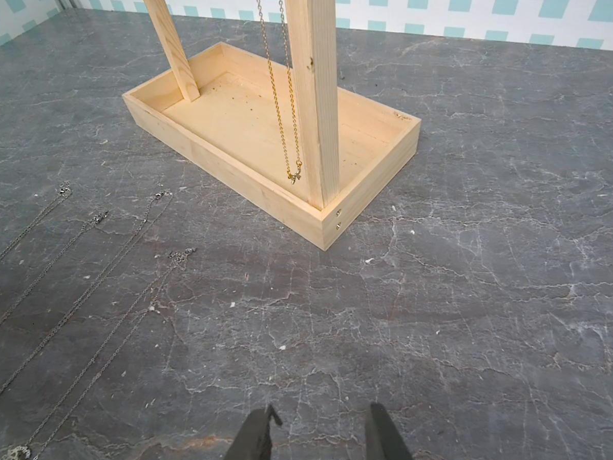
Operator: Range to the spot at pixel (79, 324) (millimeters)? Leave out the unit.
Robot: 272
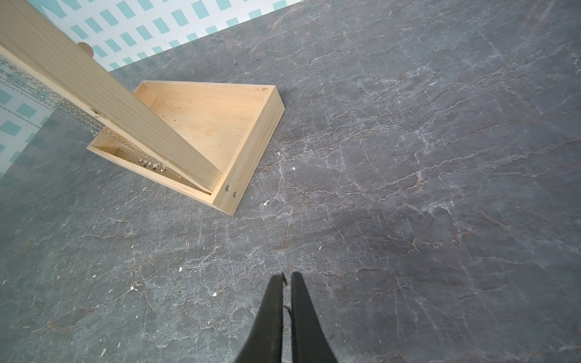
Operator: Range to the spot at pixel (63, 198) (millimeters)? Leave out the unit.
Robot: 365
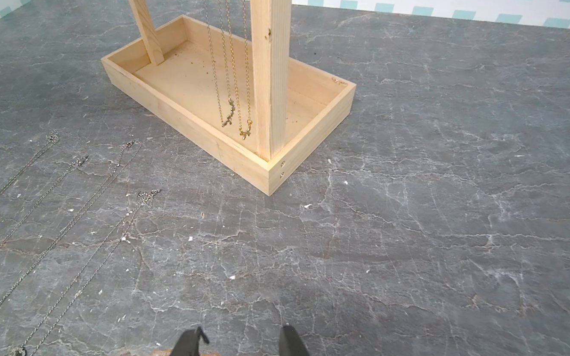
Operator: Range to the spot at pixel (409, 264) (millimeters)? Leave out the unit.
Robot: 254
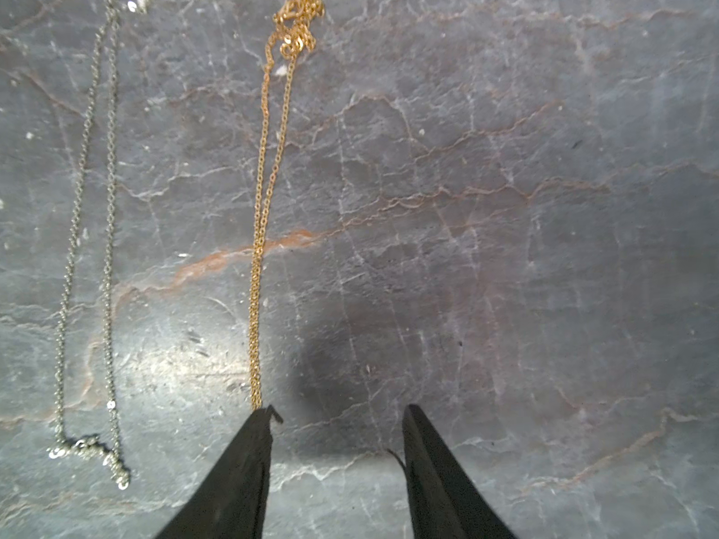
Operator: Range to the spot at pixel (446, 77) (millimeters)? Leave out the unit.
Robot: 113
